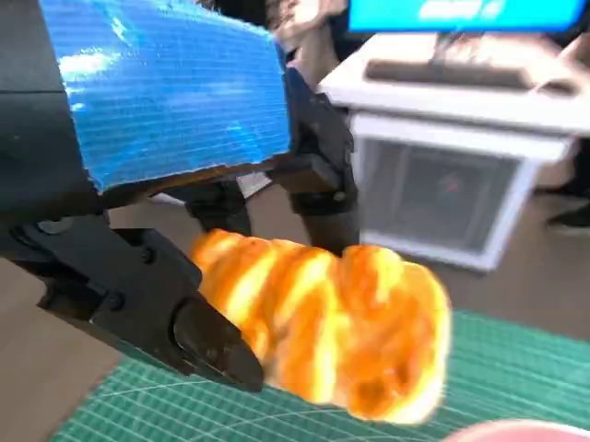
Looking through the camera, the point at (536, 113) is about 823 mm away.
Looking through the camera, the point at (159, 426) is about 270 mm away.
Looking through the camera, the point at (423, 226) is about 1526 mm away.
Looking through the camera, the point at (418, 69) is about 1019 mm away.
